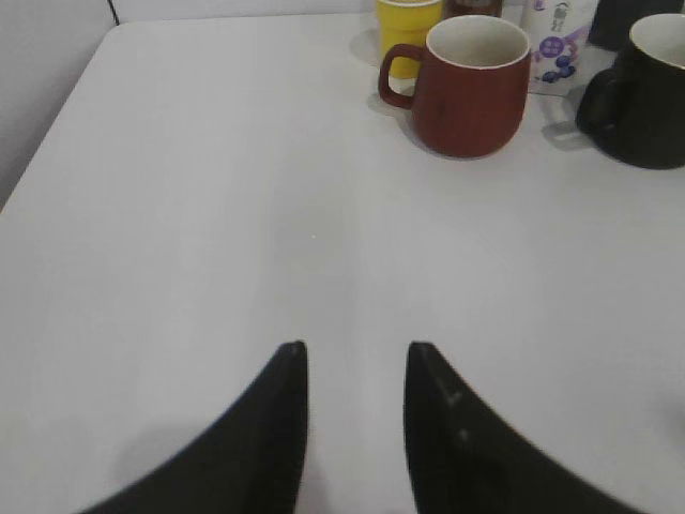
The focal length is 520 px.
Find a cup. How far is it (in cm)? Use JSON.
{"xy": [467, 104], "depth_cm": 37.7}
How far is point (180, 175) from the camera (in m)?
0.432
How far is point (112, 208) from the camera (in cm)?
40.9
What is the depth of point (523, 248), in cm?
36.5
